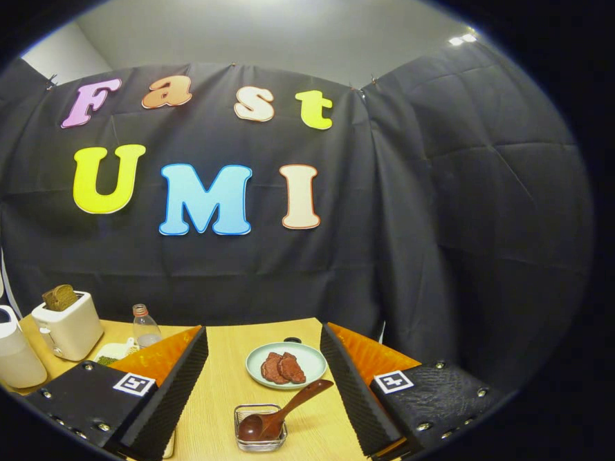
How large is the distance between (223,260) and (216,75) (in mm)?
986

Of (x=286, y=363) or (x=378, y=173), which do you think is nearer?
(x=286, y=363)

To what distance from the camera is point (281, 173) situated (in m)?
0.864

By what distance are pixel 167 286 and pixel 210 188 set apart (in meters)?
0.455

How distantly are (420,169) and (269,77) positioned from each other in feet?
2.865

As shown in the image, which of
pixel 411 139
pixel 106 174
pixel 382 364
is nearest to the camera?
pixel 382 364

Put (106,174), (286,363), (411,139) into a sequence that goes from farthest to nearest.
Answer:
(411,139)
(106,174)
(286,363)

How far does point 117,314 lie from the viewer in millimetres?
582

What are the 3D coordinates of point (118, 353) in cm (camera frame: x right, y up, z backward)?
(-46.2, -36.8, -32.4)

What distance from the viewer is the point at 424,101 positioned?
0.743m

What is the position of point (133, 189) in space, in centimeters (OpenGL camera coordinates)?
(-63.4, 18.5, -62.4)

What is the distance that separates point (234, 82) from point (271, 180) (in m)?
0.604

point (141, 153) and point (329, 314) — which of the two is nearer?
point (141, 153)

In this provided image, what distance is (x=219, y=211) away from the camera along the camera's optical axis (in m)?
0.767

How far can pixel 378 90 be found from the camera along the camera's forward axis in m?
0.951

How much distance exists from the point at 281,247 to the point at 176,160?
0.570 meters

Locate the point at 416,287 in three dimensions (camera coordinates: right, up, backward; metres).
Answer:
(0.435, -0.239, -0.765)

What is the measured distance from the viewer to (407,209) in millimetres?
843

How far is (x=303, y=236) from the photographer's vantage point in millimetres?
884

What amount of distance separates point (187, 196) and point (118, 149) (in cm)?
39.0

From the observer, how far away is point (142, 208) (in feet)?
2.119

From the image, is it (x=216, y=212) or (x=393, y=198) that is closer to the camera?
(x=216, y=212)

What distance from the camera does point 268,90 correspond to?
0.859 metres
